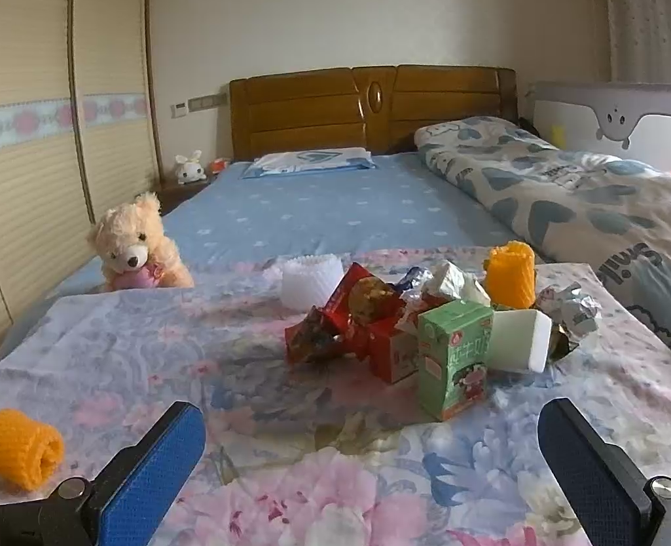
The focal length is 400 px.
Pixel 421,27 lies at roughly 2.1 m from the camera.
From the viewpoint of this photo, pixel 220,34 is 2.2 m away.
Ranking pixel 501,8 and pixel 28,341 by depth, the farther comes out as pixel 501,8.
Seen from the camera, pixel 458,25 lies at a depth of 2.1 m.
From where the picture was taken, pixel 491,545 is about 0.2 m away.
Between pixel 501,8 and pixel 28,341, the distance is 2.8 m.
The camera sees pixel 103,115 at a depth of 1.9 m.
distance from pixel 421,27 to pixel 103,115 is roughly 1.9 m
